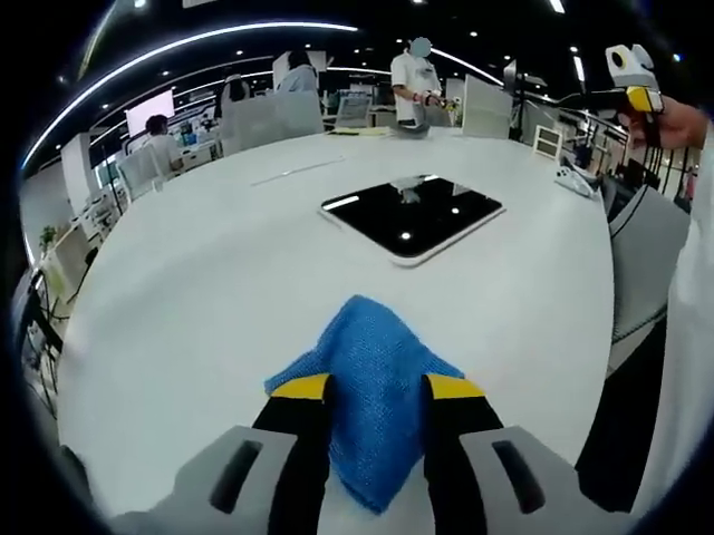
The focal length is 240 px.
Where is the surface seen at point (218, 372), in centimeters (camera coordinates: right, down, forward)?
(-10.4, 6.8, 12.5)

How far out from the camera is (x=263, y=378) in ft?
0.416

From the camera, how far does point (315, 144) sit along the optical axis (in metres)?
0.723

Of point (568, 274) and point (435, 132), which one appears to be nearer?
point (568, 274)

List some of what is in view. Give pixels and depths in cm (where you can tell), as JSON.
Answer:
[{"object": "flat dark mirror", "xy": [413, 214]}, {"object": "white table", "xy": [201, 290], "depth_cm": 18.4}, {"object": "blue cleaning cloth", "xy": [372, 379], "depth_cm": 10.4}]

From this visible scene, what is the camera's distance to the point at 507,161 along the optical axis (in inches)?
24.69

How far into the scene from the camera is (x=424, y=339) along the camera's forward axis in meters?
0.151

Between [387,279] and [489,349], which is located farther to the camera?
[387,279]

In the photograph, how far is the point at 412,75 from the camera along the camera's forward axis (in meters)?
1.216

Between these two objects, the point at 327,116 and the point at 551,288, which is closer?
the point at 551,288

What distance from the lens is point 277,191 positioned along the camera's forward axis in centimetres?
36.2

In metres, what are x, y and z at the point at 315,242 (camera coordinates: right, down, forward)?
(-0.057, -0.031, 0.238)

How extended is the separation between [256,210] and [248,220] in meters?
0.031

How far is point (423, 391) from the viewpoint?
0.098 meters

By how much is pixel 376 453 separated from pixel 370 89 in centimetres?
674.0

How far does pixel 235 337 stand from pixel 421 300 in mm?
143

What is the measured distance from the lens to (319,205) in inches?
12.09

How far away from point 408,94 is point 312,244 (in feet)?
5.236
